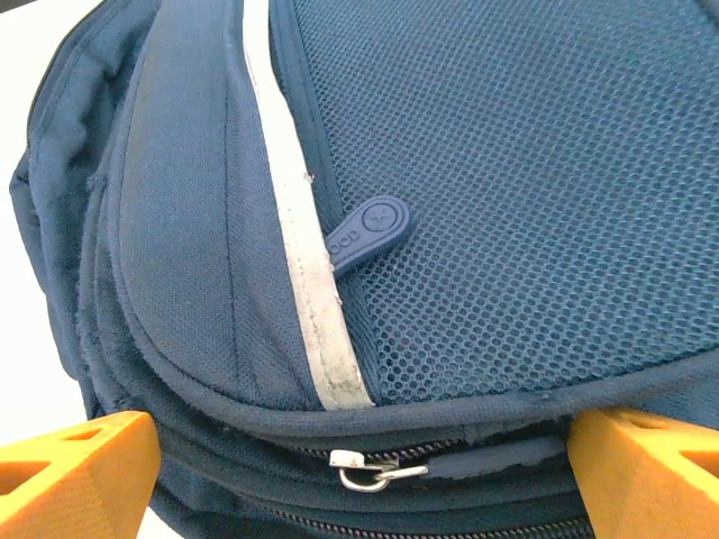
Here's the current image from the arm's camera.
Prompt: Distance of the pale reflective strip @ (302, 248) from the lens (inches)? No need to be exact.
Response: Its depth is about 4 in.

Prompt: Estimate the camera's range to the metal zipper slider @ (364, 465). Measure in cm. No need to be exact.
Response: Looks like 9 cm.

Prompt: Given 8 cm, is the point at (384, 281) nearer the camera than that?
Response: no

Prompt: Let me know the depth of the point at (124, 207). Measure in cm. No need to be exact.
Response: Maybe 12 cm.

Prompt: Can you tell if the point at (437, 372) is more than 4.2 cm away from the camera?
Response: yes

